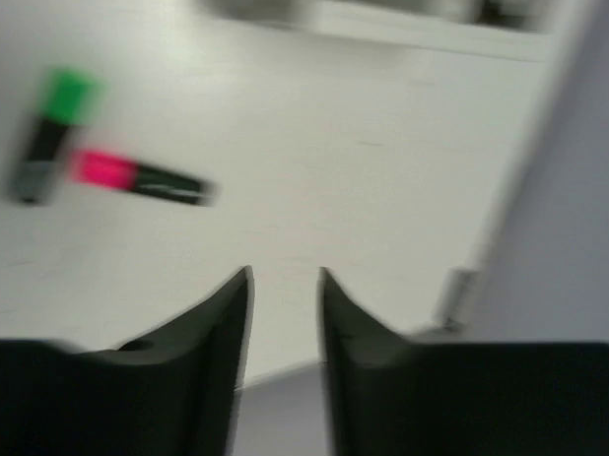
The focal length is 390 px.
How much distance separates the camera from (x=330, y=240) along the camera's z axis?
0.476m

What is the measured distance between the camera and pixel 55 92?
270 mm

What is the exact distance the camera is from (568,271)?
0.517m

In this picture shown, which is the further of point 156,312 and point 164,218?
point 156,312

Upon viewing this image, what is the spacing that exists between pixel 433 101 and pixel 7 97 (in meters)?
0.401

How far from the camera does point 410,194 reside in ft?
1.652

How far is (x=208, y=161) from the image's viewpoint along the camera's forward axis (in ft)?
1.149

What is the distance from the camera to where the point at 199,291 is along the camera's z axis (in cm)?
41.6

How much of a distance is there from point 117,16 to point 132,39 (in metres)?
0.017

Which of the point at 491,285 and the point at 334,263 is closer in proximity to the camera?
the point at 334,263

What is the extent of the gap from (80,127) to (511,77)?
0.492 metres

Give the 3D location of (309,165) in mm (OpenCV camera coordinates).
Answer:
(6, -65, 407)

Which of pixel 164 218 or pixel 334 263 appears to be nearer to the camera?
pixel 164 218

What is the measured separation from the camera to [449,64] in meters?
0.431

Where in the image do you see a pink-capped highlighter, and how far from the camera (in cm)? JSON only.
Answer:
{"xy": [133, 177], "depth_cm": 31.6}

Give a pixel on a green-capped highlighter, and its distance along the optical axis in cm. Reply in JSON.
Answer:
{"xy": [54, 133], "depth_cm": 28.1}

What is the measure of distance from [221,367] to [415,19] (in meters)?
0.229

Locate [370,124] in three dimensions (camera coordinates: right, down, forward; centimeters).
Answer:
(7.1, -11.2, 42.0)

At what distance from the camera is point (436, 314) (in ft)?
2.274
